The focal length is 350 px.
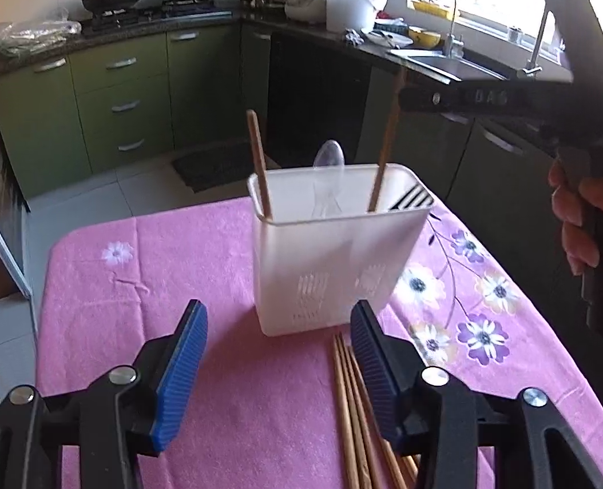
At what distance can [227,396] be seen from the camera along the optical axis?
0.298m

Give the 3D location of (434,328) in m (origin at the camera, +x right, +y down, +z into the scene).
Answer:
(0.152, 0.096, 0.373)

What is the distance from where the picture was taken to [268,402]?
299mm

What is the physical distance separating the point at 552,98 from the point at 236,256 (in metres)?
0.371

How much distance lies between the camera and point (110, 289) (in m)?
0.364

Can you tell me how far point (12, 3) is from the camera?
102.3 centimetres

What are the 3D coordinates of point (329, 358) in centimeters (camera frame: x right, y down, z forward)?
(2.9, 11.4, 33.8)

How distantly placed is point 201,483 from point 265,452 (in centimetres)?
6.1

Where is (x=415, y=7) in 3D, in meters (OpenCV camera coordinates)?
(0.552, -1.085, 1.304)

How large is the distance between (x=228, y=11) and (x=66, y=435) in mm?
1984

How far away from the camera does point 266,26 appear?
53.73 inches

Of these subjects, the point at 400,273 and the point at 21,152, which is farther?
the point at 21,152

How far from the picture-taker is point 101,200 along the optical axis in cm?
156.7

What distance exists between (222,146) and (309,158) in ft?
2.222

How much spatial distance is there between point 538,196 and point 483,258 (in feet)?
1.576

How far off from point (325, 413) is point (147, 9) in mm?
2032

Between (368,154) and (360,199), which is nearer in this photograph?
(360,199)

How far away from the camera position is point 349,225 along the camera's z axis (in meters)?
0.254

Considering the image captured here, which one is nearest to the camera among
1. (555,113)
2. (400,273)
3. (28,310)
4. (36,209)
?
(555,113)

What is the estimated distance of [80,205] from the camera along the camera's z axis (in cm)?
152.4

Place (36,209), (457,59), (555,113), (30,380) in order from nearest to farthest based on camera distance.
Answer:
(555,113) → (30,380) → (457,59) → (36,209)

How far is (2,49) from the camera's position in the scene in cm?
91.2

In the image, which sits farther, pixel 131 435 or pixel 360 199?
pixel 360 199
